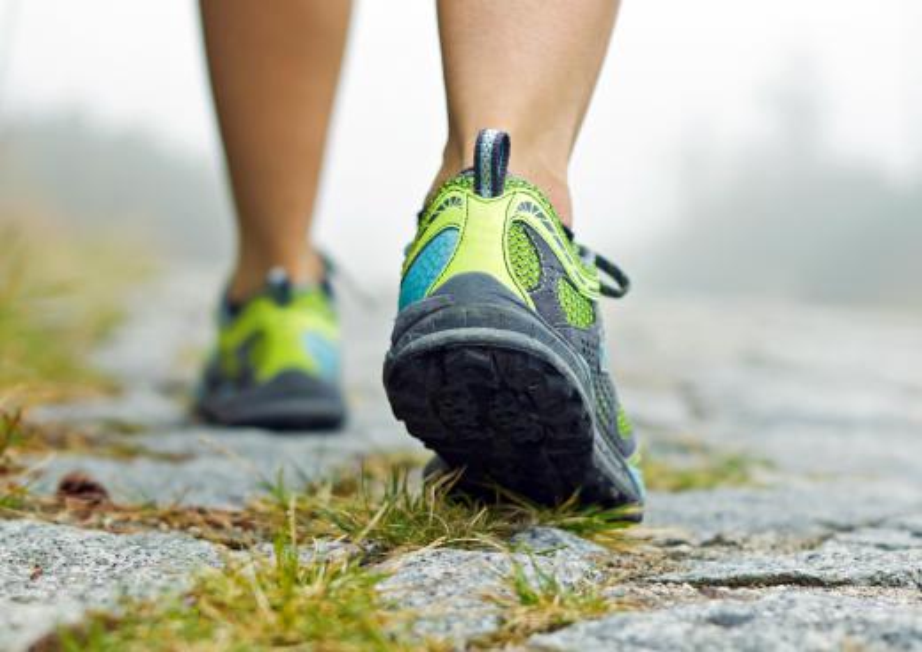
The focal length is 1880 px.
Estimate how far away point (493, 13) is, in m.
0.822
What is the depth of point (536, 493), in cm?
80.4
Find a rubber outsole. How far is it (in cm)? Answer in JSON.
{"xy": [506, 417], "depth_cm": 75.2}
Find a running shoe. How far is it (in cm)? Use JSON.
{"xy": [511, 342], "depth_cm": 73.5}
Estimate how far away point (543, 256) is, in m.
0.787
